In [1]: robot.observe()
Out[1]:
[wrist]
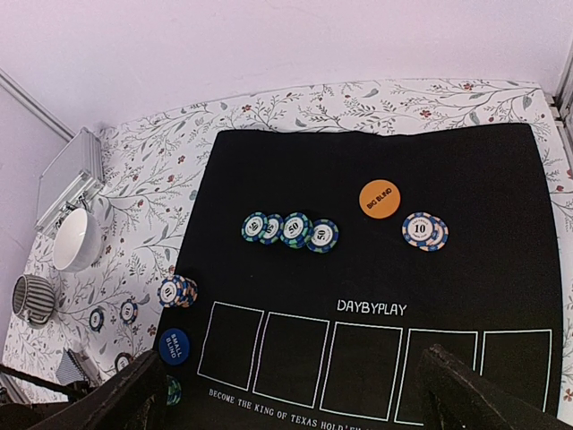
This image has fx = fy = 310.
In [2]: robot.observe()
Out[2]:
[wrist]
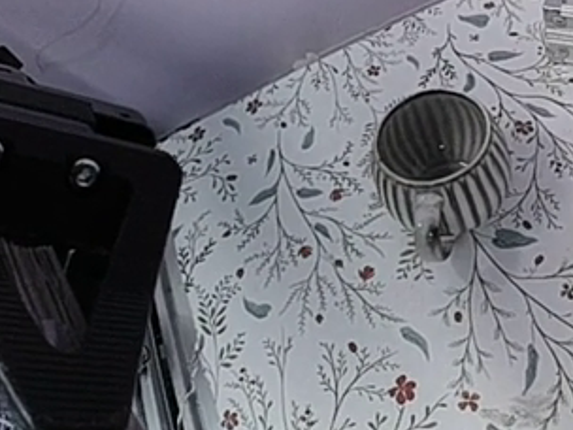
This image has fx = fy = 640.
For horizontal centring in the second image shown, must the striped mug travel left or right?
left

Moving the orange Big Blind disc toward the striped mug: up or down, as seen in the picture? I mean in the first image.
down

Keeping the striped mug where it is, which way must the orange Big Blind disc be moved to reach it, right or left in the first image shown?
left

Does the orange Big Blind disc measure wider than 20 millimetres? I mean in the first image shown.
yes

